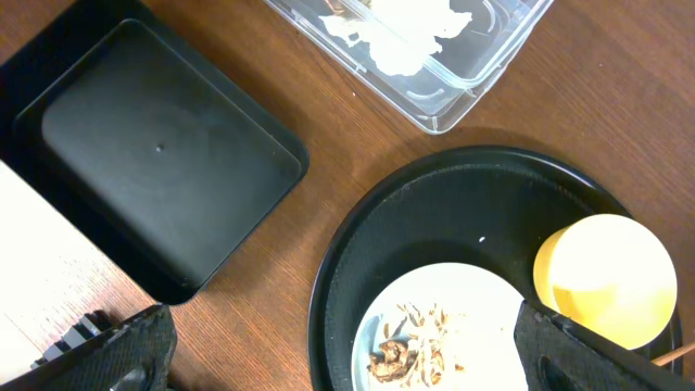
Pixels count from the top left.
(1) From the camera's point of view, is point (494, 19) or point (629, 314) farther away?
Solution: Point (494, 19)
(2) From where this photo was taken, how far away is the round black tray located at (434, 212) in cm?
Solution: About 36.1 cm
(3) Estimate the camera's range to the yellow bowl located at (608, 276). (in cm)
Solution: About 35.1 cm
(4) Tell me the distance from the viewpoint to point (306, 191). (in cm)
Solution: About 35.8 cm
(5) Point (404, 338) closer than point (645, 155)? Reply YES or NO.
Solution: YES
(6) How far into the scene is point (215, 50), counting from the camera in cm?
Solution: About 37.1 cm
